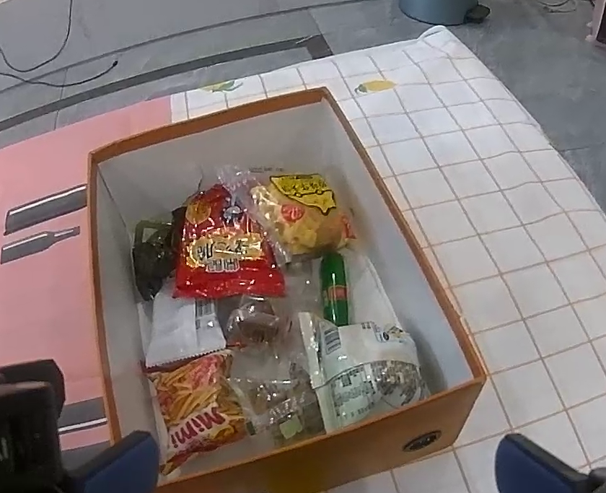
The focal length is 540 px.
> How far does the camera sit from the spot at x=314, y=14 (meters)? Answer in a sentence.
Measured from the camera, the spot at x=314, y=14 is 1.586 metres away.
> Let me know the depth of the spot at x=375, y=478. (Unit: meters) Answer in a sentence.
The photo places the spot at x=375, y=478 at a depth of 0.350 metres.
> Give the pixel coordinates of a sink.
I can't spot any sink.
